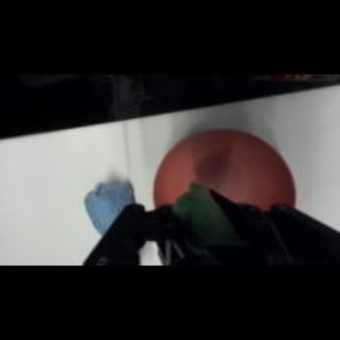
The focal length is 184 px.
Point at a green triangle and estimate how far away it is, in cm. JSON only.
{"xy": [202, 214], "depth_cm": 12.3}
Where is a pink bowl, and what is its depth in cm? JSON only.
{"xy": [228, 167], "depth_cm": 27.6}
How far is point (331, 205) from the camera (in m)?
0.262
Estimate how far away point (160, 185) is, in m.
0.264
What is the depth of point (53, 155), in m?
0.339
